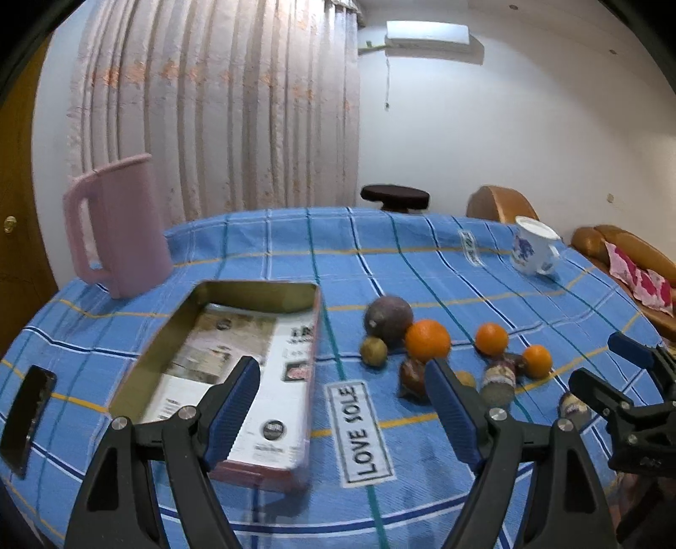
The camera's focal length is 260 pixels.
gripper opening for the small greenish fruit seen at (x=373, y=350) (centimeters) ... 2.7
3D distance between the table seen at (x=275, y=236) and the dark purple fruit seen at (x=389, y=316) (centimeters) ... 29.0
the open tin box seen at (x=253, y=295) distance from the small greenish fruit seen at (x=373, y=350) (centimeters) ... 15.0
the pink jug range from camera (centimeters) ... 27.2
